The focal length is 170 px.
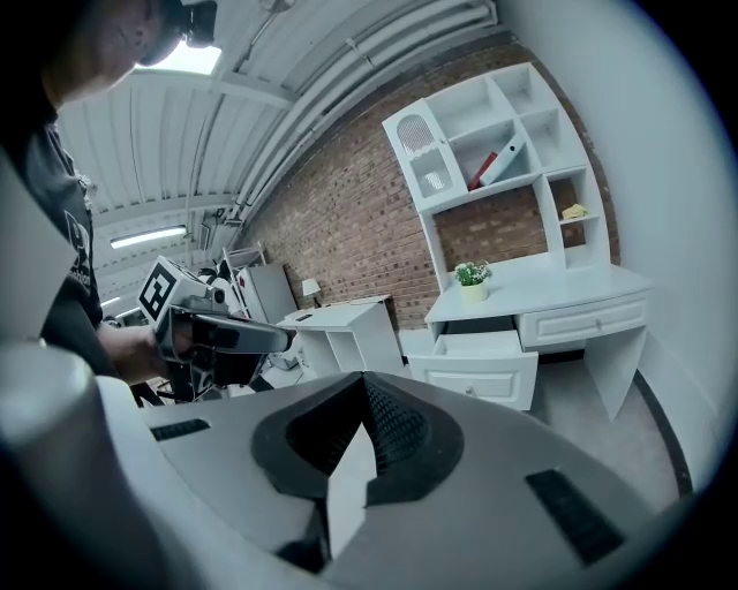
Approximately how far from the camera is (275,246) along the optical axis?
2504 millimetres

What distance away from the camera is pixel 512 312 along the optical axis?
52.1 cm

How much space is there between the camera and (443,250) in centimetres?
121.1

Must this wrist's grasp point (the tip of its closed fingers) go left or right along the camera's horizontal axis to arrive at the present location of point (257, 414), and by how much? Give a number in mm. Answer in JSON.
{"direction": "left", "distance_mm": 33}

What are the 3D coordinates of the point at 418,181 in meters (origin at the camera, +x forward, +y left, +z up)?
(0.880, -0.307, 0.614)

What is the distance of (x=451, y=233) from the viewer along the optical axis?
44.95 inches

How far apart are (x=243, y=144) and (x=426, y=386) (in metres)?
2.693

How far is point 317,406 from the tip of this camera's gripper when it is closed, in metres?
0.043

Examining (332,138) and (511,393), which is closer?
(511,393)

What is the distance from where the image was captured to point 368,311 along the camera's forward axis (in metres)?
1.316

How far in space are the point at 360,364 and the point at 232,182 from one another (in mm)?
3079

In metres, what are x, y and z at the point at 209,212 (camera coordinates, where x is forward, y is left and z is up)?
(2.436, 2.884, 1.417)

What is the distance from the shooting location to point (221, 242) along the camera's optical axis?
3.230m

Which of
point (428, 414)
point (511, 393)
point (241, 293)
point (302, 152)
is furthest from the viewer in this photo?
point (241, 293)

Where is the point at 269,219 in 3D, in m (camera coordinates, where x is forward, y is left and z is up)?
(2.420, 1.487, 1.083)

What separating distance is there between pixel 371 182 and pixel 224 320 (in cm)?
155.7

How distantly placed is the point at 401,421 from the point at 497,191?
4.134 feet

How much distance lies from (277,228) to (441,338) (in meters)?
2.553

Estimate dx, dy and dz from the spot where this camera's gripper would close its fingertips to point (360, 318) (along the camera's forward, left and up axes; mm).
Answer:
(1129, 22, -163)

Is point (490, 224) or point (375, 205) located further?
point (375, 205)

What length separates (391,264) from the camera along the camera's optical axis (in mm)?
1499

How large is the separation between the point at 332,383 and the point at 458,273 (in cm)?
85.6

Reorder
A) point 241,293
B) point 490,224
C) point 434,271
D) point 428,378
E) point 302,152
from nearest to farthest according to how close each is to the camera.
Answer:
point 428,378 → point 490,224 → point 434,271 → point 302,152 → point 241,293

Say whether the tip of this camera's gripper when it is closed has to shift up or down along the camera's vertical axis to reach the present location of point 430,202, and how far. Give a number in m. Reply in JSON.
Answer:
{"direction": "up", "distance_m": 0.537}

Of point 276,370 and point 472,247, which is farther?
point 276,370

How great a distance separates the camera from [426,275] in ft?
4.431

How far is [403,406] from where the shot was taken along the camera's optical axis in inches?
2.70
